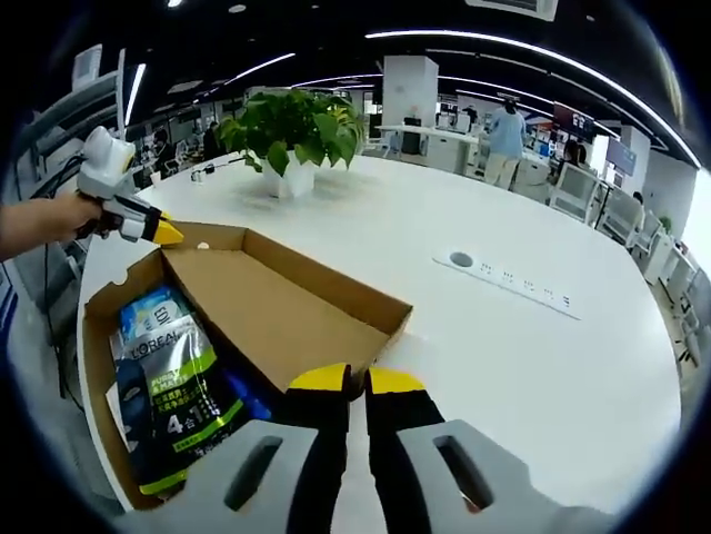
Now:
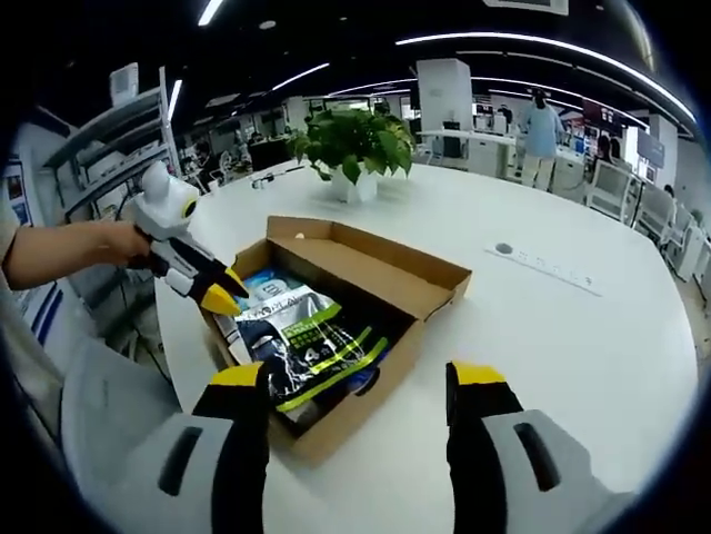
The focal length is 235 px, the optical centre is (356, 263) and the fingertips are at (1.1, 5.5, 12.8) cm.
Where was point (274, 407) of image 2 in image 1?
[138, 487]
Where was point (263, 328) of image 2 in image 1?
[135, 375]
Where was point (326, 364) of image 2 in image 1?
[189, 442]
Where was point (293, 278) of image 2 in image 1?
[184, 303]
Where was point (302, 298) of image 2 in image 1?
[180, 336]
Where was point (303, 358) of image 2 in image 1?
[165, 429]
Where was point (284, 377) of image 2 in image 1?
[147, 450]
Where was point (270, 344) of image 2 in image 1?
[138, 399]
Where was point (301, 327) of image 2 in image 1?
[169, 381]
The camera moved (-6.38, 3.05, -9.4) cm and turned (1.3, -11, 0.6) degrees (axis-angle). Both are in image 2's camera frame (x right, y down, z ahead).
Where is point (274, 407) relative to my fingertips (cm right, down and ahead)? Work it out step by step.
Same point in image 1: (138, 487)
Lens distortion: too large to triangulate
Estimated depth: about 16.4 cm
Right of the camera: about -7.0 cm
Down from the camera: about 12.3 cm
Offset = (right, down, depth) - fingertips = (-7.0, 12.3, 16.4) - (1.1, 5.5, 12.8) = (-8.1, 6.8, 3.6) cm
If I closed now, would that point be between the fingertips? no
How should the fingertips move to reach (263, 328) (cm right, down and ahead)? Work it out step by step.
Same point in image 1: (135, 375)
Lens distortion: too large to triangulate
Estimated depth: about 24.4 cm
Right of the camera: about -10.5 cm
Down from the camera: about 7.4 cm
Offset = (right, down, depth) - fingertips = (-10.5, 7.4, 24.4) - (1.1, 5.5, 12.8) = (-11.6, 1.9, 11.6) cm
If I closed now, would that point be between the fingertips? no
